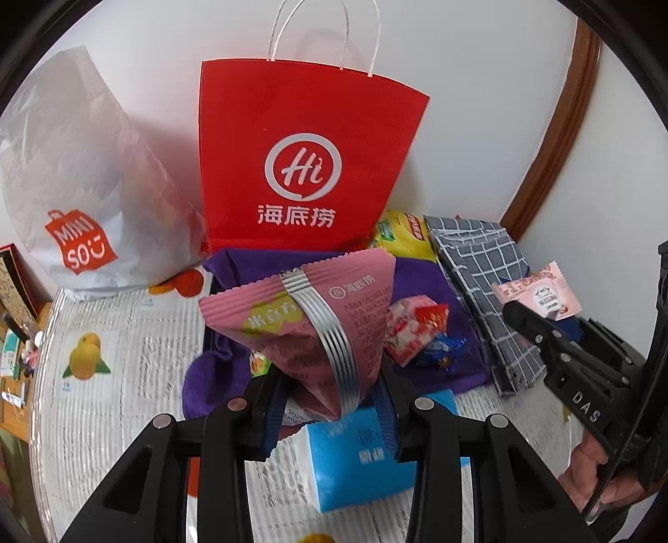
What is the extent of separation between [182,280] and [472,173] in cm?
57.7

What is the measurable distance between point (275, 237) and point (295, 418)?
0.837 ft

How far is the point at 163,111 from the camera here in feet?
0.768

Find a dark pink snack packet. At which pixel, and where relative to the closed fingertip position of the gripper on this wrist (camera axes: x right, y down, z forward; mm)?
(309, 317), offset (-6, -26, -46)

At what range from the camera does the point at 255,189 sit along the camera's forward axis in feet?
0.871

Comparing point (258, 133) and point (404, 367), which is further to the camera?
point (404, 367)

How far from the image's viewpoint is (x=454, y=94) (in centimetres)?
30.3

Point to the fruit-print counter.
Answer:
(100, 376)

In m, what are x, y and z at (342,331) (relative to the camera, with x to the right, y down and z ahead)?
(0.005, 0.014, 0.086)

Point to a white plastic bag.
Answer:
(79, 200)

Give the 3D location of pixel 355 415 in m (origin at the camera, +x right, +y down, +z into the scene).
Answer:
(0.022, 0.105, 0.196)

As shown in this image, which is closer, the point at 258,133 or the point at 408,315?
the point at 258,133

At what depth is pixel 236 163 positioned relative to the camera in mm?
233

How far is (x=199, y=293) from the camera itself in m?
0.307

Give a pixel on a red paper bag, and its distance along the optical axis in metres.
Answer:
[304, 167], 0.255 metres

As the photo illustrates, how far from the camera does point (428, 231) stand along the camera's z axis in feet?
1.347

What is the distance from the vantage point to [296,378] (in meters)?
0.095

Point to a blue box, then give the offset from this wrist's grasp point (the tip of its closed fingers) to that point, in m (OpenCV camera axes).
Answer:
[355,463], offset (0.021, 0.102, 0.038)

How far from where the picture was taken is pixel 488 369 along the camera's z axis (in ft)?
1.023

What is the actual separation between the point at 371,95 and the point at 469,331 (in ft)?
1.021

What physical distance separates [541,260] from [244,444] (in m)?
0.730

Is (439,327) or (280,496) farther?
(439,327)
